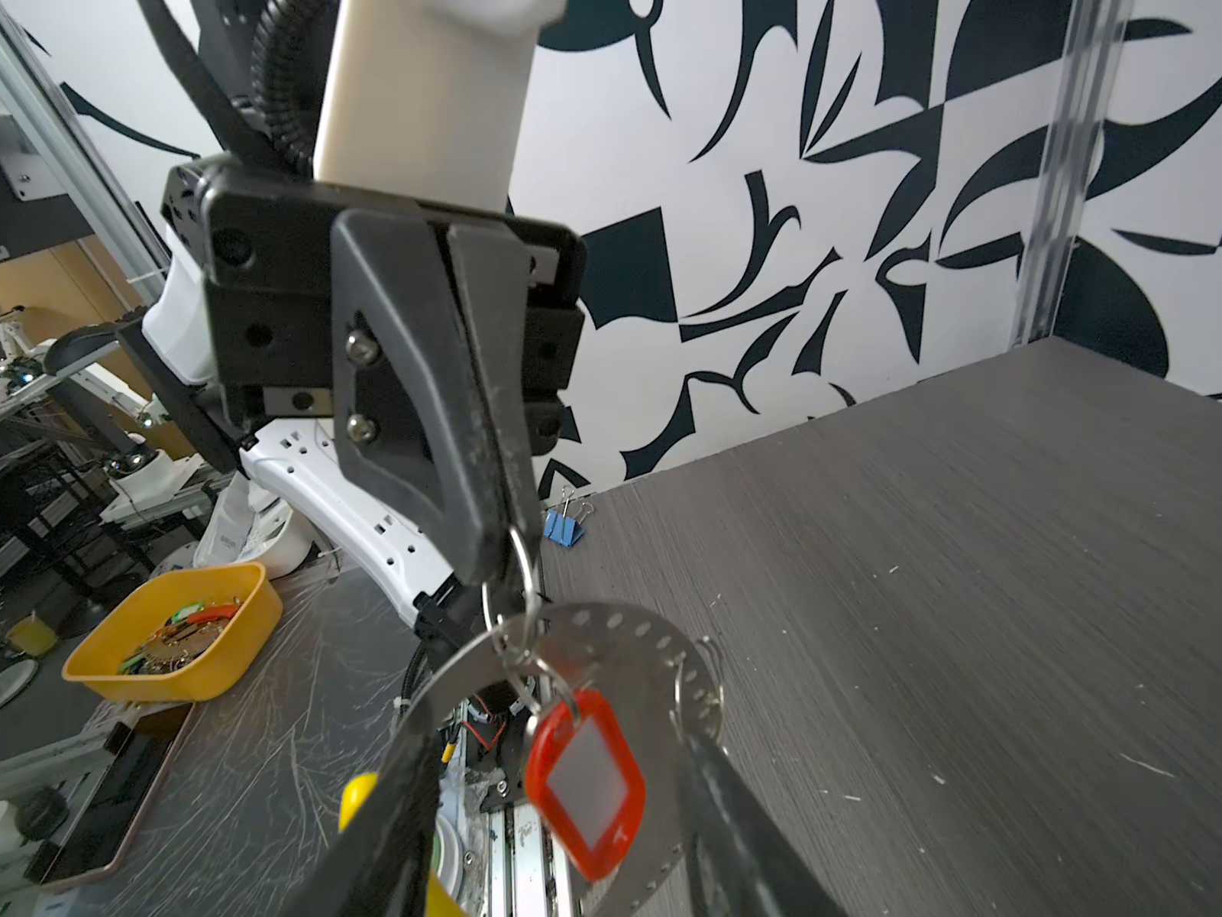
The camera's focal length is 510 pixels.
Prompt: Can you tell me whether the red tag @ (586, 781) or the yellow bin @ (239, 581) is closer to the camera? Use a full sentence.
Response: Looking at the red tag @ (586, 781) and the yellow bin @ (239, 581), the camera sits closer to the red tag.

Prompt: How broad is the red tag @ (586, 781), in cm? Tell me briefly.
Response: The red tag @ (586, 781) is roughly 2.1 cm across.

